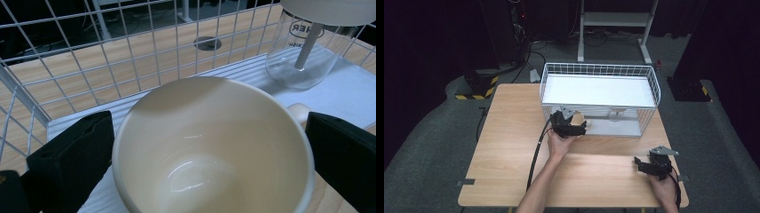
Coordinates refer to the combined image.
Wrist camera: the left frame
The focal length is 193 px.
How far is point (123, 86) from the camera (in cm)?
25.7
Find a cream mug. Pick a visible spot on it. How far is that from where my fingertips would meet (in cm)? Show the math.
Where the fingertips would meet: pixel (204, 119), depth ≈ 11.4 cm
Cream mug: pixel (208, 146), depth ≈ 11.6 cm
Forward = object depth - fingertip depth = 11.6 - 11.4 = 0.2 cm
Right of the fingertips ≈ 0.3 cm
Down from the fingertips ≈ 1.7 cm
Distance = sqrt(forward^2 + right^2 + down^2) = sqrt(0.2^2 + 0.3^2 + 1.7^2) = 1.7 cm
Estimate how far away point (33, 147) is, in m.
0.199
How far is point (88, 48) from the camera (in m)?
0.322
